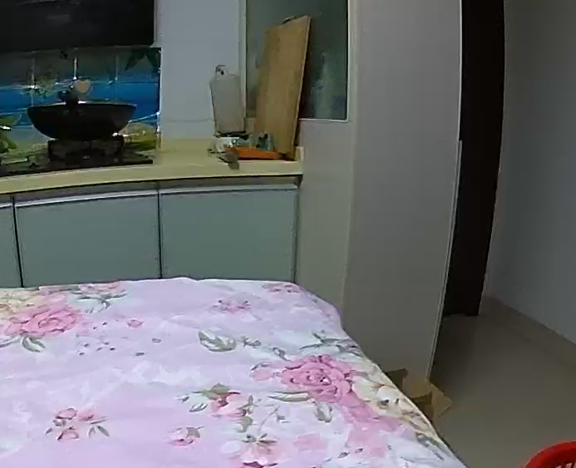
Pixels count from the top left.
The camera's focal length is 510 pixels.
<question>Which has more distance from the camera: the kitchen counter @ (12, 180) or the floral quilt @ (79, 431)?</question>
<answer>the kitchen counter</answer>
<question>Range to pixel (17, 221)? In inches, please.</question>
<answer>44.5 inches</answer>
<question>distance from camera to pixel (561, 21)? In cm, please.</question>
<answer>198.4 centimetres</answer>
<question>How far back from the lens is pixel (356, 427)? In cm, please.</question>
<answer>34.3 centimetres</answer>
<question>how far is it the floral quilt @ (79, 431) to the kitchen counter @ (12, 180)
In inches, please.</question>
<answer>38.7 inches</answer>
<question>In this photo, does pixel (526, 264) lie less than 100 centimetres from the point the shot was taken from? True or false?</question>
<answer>false</answer>
